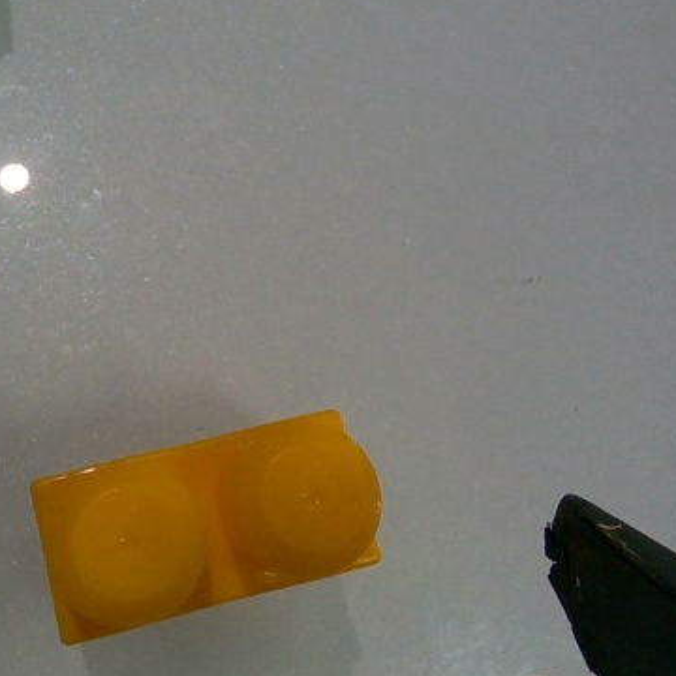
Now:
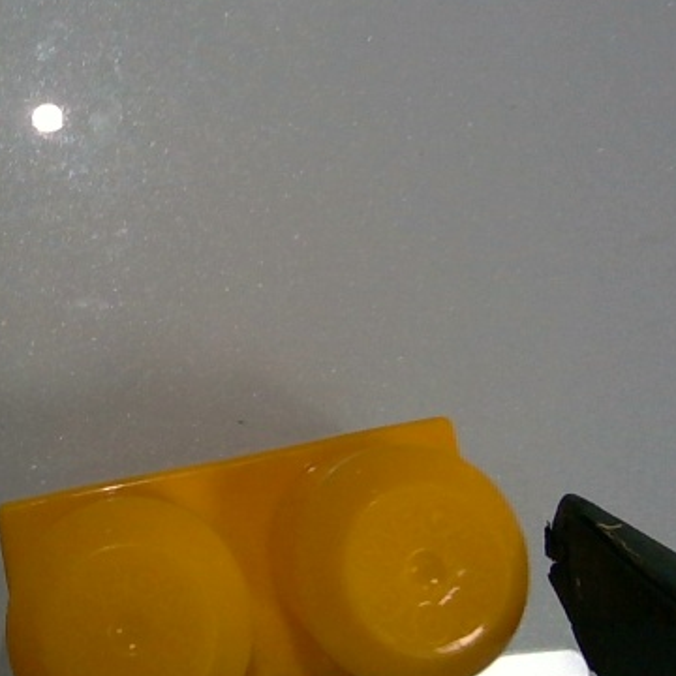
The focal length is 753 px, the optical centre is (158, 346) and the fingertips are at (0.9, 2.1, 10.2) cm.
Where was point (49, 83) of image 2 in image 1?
[43, 179]
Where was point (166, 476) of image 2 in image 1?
[145, 456]
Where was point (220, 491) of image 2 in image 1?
[183, 463]
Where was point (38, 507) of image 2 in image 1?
[59, 481]
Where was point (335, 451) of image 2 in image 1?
[260, 434]
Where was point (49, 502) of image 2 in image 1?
[67, 477]
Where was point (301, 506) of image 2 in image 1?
[237, 469]
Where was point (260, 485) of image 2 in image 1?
[210, 459]
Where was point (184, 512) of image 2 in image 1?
[160, 475]
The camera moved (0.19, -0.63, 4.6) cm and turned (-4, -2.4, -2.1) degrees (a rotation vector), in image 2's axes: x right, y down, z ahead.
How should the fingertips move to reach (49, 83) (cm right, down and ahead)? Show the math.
In image 1: (43, 179)
Lens distortion: small
With the camera's turn undone = (43, 179) rotated by (4, 2.4, 2.1) degrees = (81, 120)
Parallax in y = 120 - 83 = 37 px
Pixels from centre = 120 - 346 = -226 px
Depth = (focal length * move down - pixels from centre * move ahead) / parallax = (753 * (-0.63) - (-226) * 4.6) / 37 = (-474.39 - (-1039.6)) / 37 = 565.21 / 37 = 15.3 cm
Right of the camera = (x - centre x) * depth / focal length = (49 - 158) * 15.3 / 753 = -2.2 cm
Down from the camera = (y - centre y) * depth / focal length = (83 - 346) * 15.3 / 753 = -5.3 cm
Offset = (right, down, depth) - fingertips = (-2.2, -5.3, 15.3) - (0.9, 2.1, 10.2) = (-3.1, -7.4, 5.1) cm
Between the fingers? no
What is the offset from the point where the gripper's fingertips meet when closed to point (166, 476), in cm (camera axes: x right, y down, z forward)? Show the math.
In image 1: (145, 456)
Lens distortion: small
With the camera's turn undone = (145, 456) rotated by (4, 2.4, 2.1) degrees = (173, 403)
Parallax in y = 403 - 476 = -73 px
Pixels from centre = 403 - 346 = 57 px
Depth = (focal length * move down - pixels from centre * move ahead) / parallax = (753 * (-0.63) - 57 * 4.6) / (-73) = (-474.39 - 262.2) / (-73) = -736.59 / (-73) = 10.1 cm
Right of the camera = (x - centre x) * depth / focal length = (166 - 158) * 10.1 / 753 = 0.1 cm
Down from the camera = (y - centre y) * depth / focal length = (476 - 346) * 10.1 / 753 = 1.7 cm
Offset = (right, down, depth) - fingertips = (0.1, 1.7, 10.1) - (0.9, 2.1, 10.2) = (-0.8, -0.4, -0.1) cm
Between the fingers? yes
